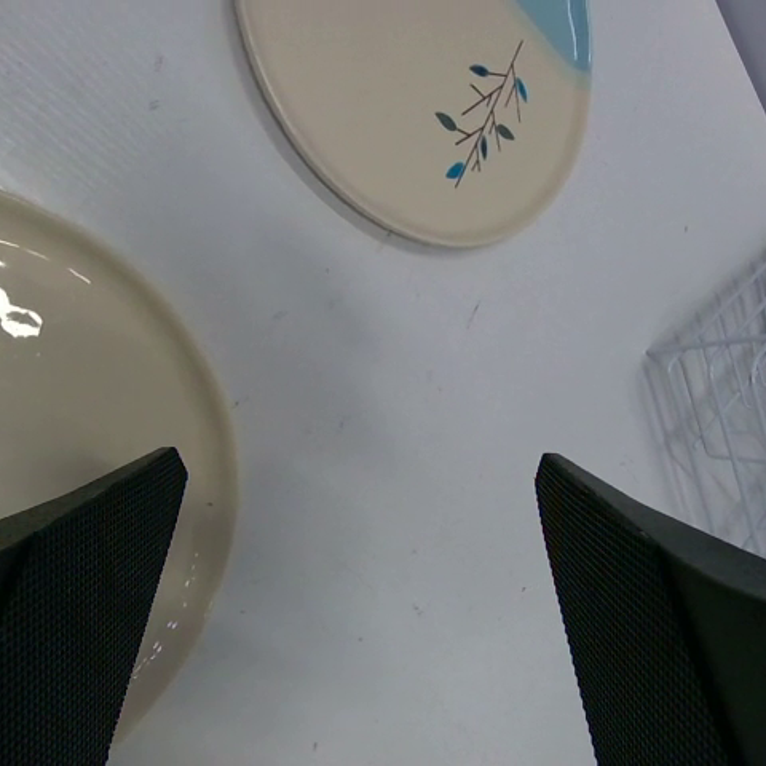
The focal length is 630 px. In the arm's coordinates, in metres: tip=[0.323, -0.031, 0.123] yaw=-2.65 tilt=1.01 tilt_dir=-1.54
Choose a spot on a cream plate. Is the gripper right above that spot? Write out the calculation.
Cream plate: at (2, 415)
Where the gripper would land: (204, 428)
Error right in the picture ≈ -0.066 m
Error up in the picture ≈ 0.007 m
Picture right, in the arm's axes = (cos(yaw), sin(yaw)) = (cos(-2.65), sin(-2.65)) = (-0.882, -0.472)
Picture up, in the arm's axes = (-sin(yaw), cos(yaw)) = (0.472, -0.882)
Move = error right * picture right + error up * picture up = -0.066 * (-0.882, -0.472) + 0.007 * (0.472, -0.882) = (0.062, 0.025) m
Target = tip + move = (0.323, -0.031) + (0.062, 0.025) = (0.385, -0.006) m
Length of the move = sqrt(0.062^2 + 0.025^2) = 0.067 m
Lined up (within 0.02 m)? 0.067 >= 0.02, so no
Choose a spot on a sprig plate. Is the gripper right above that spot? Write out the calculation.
Sprig plate: at (399, 112)
Where the gripper would land: (204, 428)
Error right in the picture ≈ 0.085 m
Error up in the picture ≈ 0.138 m
Picture right, in the arm's axes = (cos(yaw), sin(yaw)) = (cos(-2.65), sin(-2.65)) = (-0.882, -0.472)
Picture up, in the arm's axes = (-sin(yaw), cos(yaw)) = (0.472, -0.882)
Move = error right * picture right + error up * picture up = 0.085 * (-0.882, -0.472) + 0.138 * (0.472, -0.882) = (-0.010, -0.162) m
Target = tip + move = (0.323, -0.031) + (-0.010, -0.162) = (0.313, -0.193) m
Length of the move = sqrt((-0.010)^2 + (-0.162)^2) = 0.162 m
Lined up (within 0.02 m)? 0.162 >= 0.02, so no
